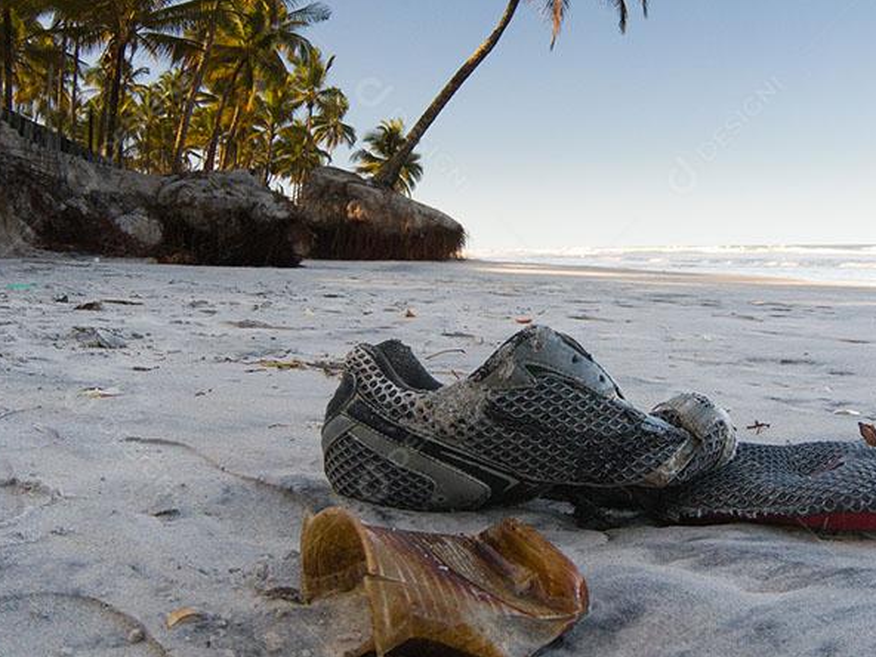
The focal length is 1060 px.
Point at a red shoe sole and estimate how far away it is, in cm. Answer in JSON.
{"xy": [833, 521], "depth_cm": 53.4}
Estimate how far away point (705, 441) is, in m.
0.562
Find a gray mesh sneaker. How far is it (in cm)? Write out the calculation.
Position in the image: (506, 428)
Opposite edges: (324, 428), (733, 431)
Span in pixels = √((733 − 324)² + (431 − 428)²) = 409 px
Real span ≈ 20.9 cm
Depth = focal length × real span / span in pixels = 1060 × 20.9 / 409 = 54.2 cm
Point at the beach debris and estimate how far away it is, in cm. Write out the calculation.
Position in the image: (447, 586)
Opposite edges: (304, 564), (588, 608)
Span in pixels = √((588 − 304)² + (608 − 564)²) = 287 px
Real span ≈ 11.0 cm
Depth = focal length × real span / span in pixels = 1060 × 11.0 / 287 = 40.6 cm
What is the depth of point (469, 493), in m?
0.548
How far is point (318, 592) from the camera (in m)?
0.427
